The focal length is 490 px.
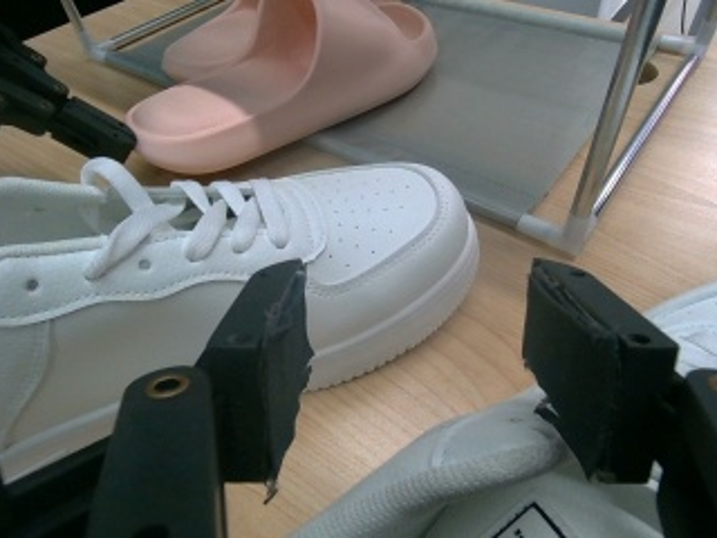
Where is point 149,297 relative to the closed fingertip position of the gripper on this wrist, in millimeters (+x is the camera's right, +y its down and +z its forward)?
(-81, 3, 49)

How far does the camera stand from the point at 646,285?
0.794 ft

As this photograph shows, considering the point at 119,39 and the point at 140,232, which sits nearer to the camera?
the point at 140,232

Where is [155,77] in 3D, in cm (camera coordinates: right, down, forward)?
(-17.8, -16.9, 43.3)

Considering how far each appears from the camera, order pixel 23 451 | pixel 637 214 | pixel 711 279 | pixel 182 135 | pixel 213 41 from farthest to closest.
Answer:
pixel 213 41 > pixel 182 135 > pixel 637 214 > pixel 711 279 > pixel 23 451

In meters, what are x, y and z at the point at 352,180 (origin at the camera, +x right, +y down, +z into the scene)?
(-0.002, -0.041, 0.228)

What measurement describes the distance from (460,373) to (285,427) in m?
0.152

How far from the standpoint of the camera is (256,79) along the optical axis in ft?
1.184

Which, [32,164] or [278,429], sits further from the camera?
[32,164]

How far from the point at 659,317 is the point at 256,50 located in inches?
13.56

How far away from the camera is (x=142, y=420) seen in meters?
0.062

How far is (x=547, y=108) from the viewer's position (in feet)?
1.137

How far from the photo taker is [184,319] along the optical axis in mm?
173

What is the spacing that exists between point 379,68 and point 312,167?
9.2 centimetres

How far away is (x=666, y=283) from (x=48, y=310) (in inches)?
10.49

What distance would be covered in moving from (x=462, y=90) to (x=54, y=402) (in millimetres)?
331

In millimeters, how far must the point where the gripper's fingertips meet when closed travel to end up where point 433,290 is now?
103

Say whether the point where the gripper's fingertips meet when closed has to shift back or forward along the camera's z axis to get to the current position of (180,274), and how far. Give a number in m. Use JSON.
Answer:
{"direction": "forward", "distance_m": 0.054}

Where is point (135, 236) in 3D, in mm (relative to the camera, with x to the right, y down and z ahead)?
(-72, -10, 159)

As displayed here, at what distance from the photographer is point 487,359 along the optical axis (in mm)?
224

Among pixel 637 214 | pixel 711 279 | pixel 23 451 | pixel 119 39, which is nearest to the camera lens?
pixel 23 451

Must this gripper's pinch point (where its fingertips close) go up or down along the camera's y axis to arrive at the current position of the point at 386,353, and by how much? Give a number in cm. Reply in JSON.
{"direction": "down", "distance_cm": 3.1}

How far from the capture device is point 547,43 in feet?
1.345

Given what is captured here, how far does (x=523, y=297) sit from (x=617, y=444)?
17.8 cm

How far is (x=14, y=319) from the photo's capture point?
0.144m

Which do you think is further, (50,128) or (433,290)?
(50,128)

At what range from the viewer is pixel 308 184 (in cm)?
22.0
